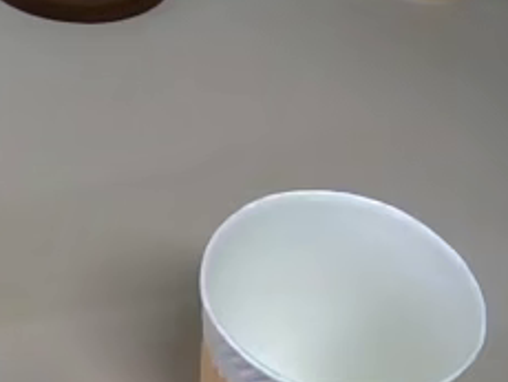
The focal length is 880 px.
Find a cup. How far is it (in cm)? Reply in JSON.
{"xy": [343, 316], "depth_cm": 25.4}
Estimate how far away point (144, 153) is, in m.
0.37
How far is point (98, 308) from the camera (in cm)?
31.9
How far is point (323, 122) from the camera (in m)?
0.40
